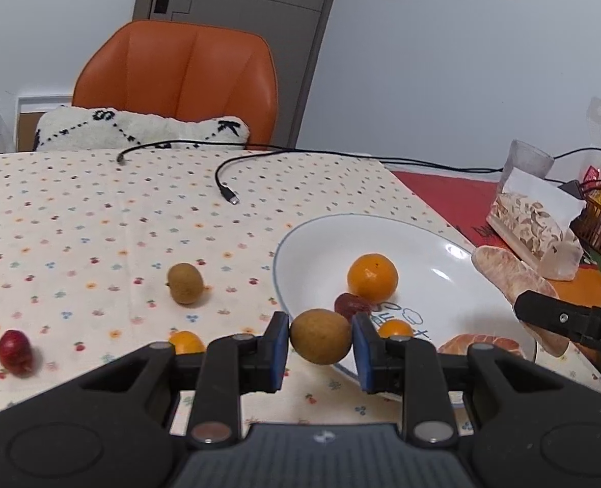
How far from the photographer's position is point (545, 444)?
0.048 m

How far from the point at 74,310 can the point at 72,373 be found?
0.052m

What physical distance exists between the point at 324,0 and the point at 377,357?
1.842 m

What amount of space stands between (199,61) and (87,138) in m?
0.311

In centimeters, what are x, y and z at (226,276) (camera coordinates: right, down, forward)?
(-5.7, 2.5, 29.1)

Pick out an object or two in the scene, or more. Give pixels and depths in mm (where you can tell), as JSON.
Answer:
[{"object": "dark red fruit", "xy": [351, 305]}, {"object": "mandarin", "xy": [372, 277], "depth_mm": 273}, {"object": "loose black cable", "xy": [228, 192]}, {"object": "white plate", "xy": [429, 248], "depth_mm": 337}, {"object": "brown kiwi-like fruit", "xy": [321, 335], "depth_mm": 142}, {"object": "table", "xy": [73, 207], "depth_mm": 317}]

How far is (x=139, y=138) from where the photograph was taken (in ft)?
2.288

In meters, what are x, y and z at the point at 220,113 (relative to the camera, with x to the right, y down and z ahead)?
(-0.181, -0.289, 0.799)

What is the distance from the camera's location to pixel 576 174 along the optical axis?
68.2 cm

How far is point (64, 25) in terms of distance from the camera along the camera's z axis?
3.718ft

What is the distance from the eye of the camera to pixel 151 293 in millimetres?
255

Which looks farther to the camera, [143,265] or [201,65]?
[201,65]

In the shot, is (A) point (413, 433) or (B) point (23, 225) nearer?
(A) point (413, 433)

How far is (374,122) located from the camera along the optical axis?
134.9 cm

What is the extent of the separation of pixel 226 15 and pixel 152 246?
1.491 meters

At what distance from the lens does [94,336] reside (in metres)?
0.209

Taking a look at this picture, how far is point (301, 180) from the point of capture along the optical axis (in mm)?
488

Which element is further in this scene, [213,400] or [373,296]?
[373,296]
